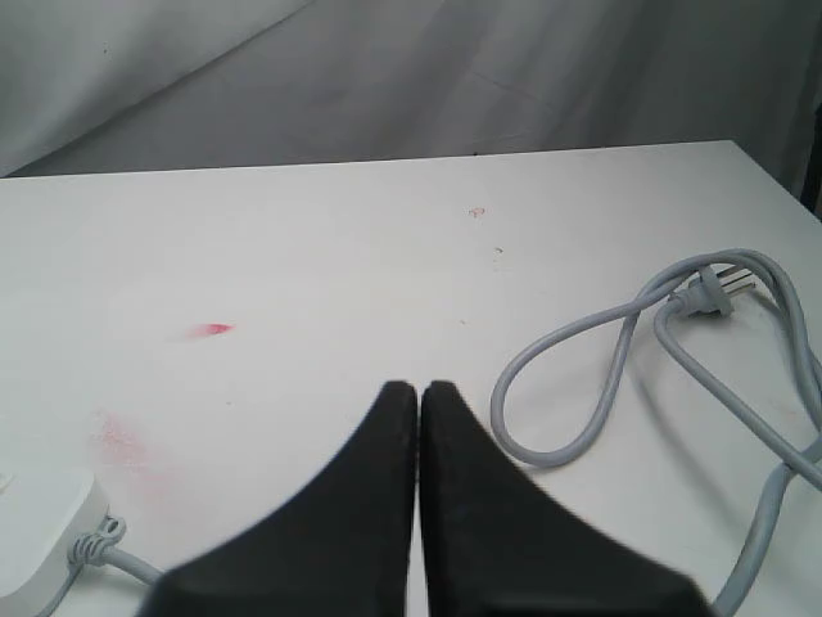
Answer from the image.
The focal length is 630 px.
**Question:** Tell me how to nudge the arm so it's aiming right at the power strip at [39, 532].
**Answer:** left by 16.5 centimeters, then down by 13.1 centimeters

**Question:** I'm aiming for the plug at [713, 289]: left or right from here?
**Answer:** right

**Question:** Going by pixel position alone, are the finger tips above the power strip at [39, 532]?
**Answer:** yes

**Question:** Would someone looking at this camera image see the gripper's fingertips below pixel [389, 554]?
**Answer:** no

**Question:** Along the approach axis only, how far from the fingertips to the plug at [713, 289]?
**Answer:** roughly 26.8 centimeters

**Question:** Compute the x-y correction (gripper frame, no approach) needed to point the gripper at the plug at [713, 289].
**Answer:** right by 19.1 centimeters, then down by 7.1 centimeters

